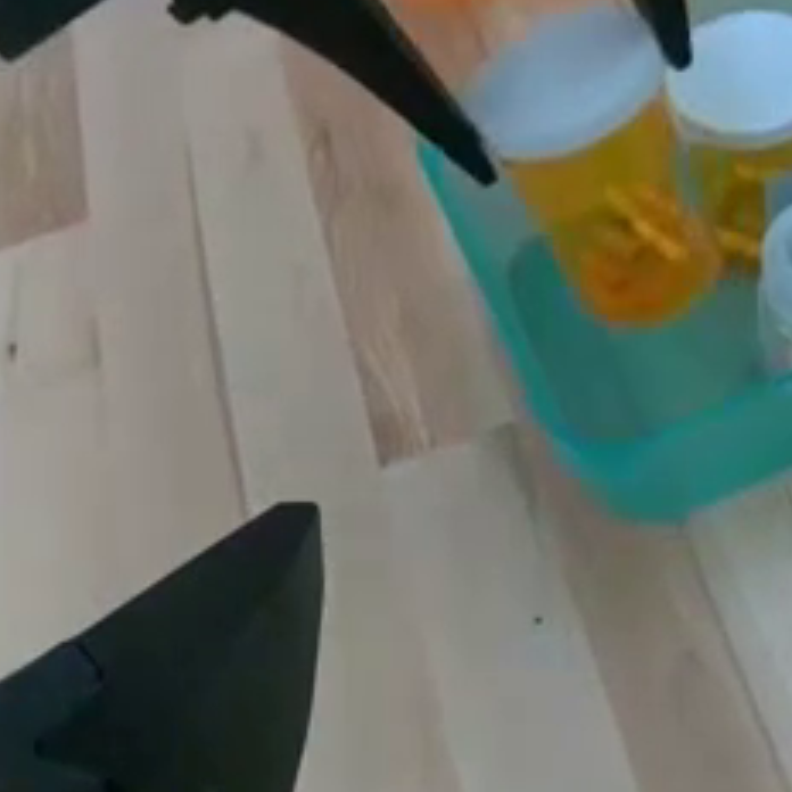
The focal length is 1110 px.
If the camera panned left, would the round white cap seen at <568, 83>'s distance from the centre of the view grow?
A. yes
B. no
A. yes
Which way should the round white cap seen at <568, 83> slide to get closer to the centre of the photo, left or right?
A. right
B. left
B. left
